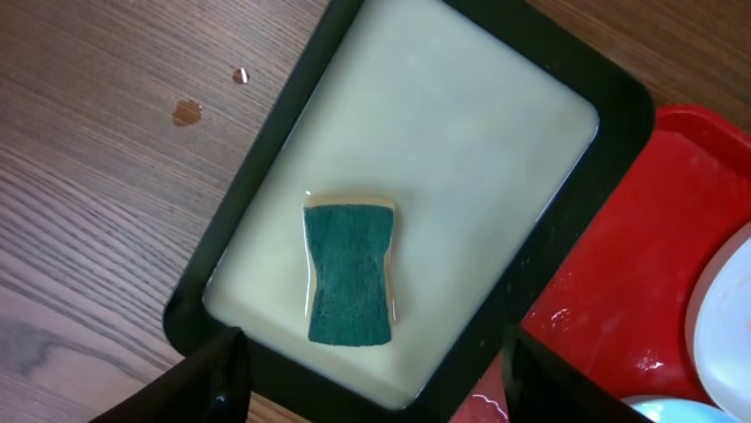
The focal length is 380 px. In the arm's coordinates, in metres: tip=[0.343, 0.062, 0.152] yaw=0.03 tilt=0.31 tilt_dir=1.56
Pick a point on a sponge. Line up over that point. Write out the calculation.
Sponge: pixel (347, 219)
Going straight down, the gripper lands at: (371, 235)
Gap right in the picture ~ -0.014 m
Gap up in the picture ~ 0.010 m
Picture right, in the arm's axes = (cos(yaw), sin(yaw)) = (cos(0.03), sin(0.03)) = (1.000, 0.030)
Picture up, in the arm's axes = (-sin(yaw), cos(yaw)) = (-0.030, 1.000)
Move = gap right * picture right + gap up * picture up = -0.014 * (1.000, 0.030) + 0.010 * (-0.030, 1.000) = (-0.014, 0.010) m
Goal = tip + move = (0.343, 0.062) + (-0.014, 0.010) = (0.329, 0.072) m
Distance to move = sqrt((-0.014)**2 + 0.010**2) = 0.017 m
Lined up to begin with (within 0.02 m)? 0.017 < 0.02, so yes
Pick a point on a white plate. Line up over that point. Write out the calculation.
White plate: pixel (718, 316)
Going straight down, the gripper lands at: (371, 235)
Gap right in the picture ~ 0.248 m
Gap up in the picture ~ -0.063 m
Picture right, in the arm's axes = (cos(yaw), sin(yaw)) = (cos(0.03), sin(0.03)) = (1.000, 0.030)
Picture up, in the arm's axes = (-sin(yaw), cos(yaw)) = (-0.030, 1.000)
Move = gap right * picture right + gap up * picture up = 0.248 * (1.000, 0.030) + (-0.063) * (-0.030, 1.000) = (0.250, -0.056) m
Goal = tip + move = (0.343, 0.062) + (0.250, -0.056) = (0.593, 0.006) m
Distance to move = sqrt(0.250**2 + (-0.056)**2) = 0.256 m
Lined up to begin with (within 0.02 m)? 0.256 >= 0.02, so no
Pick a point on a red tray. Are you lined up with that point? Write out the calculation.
Red tray: pixel (606, 315)
Going straight down, the gripper lands at: (371, 235)
Gap right in the picture ~ 0.167 m
Gap up in the picture ~ -0.064 m
Picture right, in the arm's axes = (cos(yaw), sin(yaw)) = (cos(0.03), sin(0.03)) = (1.000, 0.030)
Picture up, in the arm's axes = (-sin(yaw), cos(yaw)) = (-0.030, 1.000)
Move = gap right * picture right + gap up * picture up = 0.167 * (1.000, 0.030) + (-0.064) * (-0.030, 1.000) = (0.169, -0.059) m
Goal = tip + move = (0.343, 0.062) + (0.169, -0.059) = (0.512, 0.003) m
Distance to move = sqrt(0.169**2 + (-0.059)**2) = 0.179 m
Lined up (within 0.02 m)? 0.179 >= 0.02, so no
